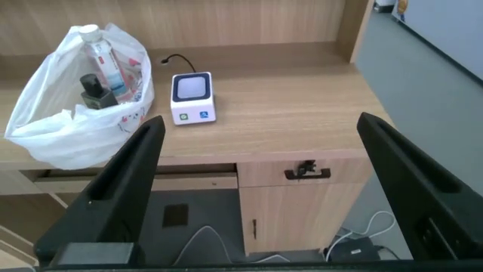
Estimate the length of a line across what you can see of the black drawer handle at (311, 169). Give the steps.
True span ≈ 10.8 cm
Edges: (284, 171), (329, 168)
Span in pixels = sqrt((329 - 284)^2 + (171 - 168)^2) = 45 px
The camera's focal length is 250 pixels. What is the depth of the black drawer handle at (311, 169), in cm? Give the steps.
Depth = focal length * true span / span in pixels = 250 * 10.8 / 45 = 60.0 cm
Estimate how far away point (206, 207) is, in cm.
110.9
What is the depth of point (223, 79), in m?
0.70
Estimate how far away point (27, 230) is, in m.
0.89
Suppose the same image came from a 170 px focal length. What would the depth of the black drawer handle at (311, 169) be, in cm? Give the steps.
Depth = focal length * true span / span in pixels = 170 * 10.8 / 45 = 40.8 cm
